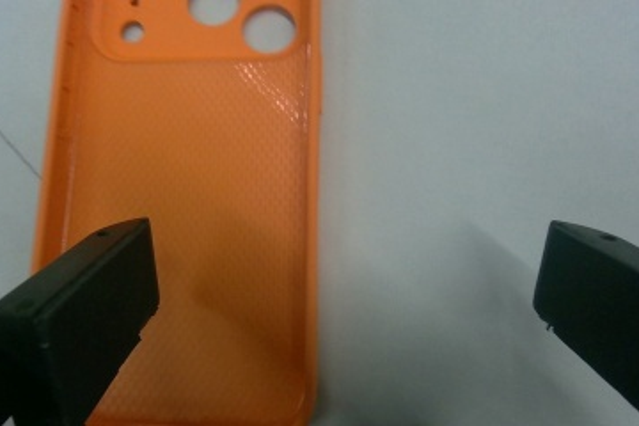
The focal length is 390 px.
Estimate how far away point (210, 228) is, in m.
0.113
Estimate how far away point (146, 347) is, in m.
0.107
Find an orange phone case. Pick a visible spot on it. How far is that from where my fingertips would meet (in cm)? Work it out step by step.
Where the fingertips would meet: pixel (338, 235), depth ≈ 11.2 cm
Orange phone case: pixel (185, 114), depth ≈ 11.8 cm
Ahead = object depth - fingertip depth = 11.8 - 11.2 = 0.6 cm
Right of the fingertips ≈ -4.7 cm
Down from the fingertips ≈ -3.7 cm
Straight-line distance = sqrt(ahead^2 + right^2 + down^2) = sqrt(0.6^2 + (-4.7)^2 + (-3.7)^2) = 6.0 cm
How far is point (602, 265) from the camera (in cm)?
6.7
